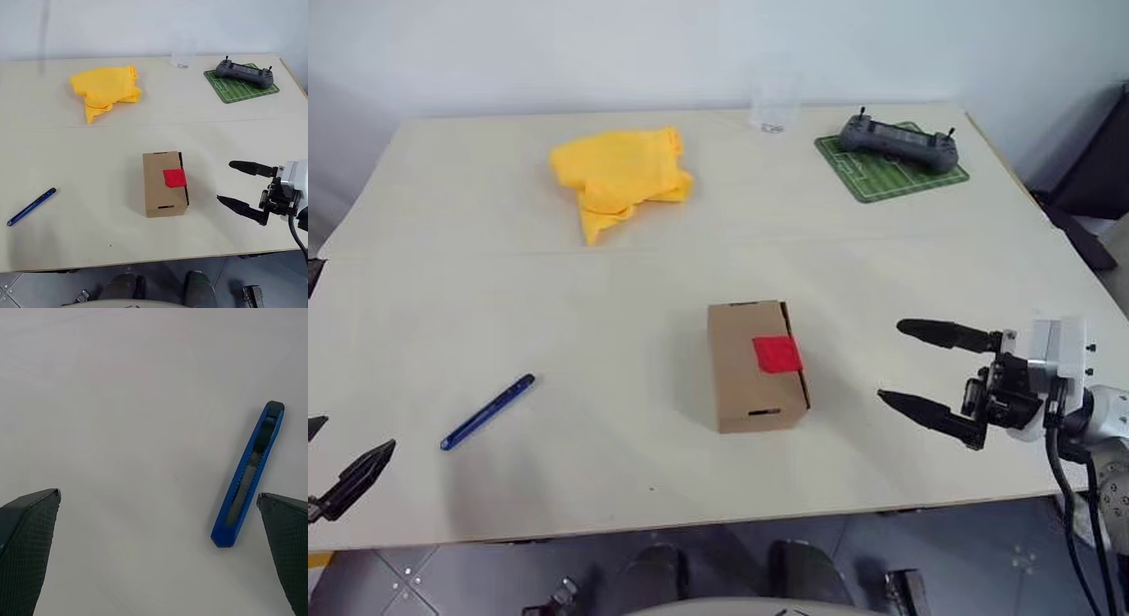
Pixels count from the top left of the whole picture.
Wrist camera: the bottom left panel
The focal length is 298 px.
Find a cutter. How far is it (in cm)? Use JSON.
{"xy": [249, 475], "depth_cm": 20.1}
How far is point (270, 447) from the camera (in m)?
0.211
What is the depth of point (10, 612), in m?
0.065
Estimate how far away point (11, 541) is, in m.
0.065
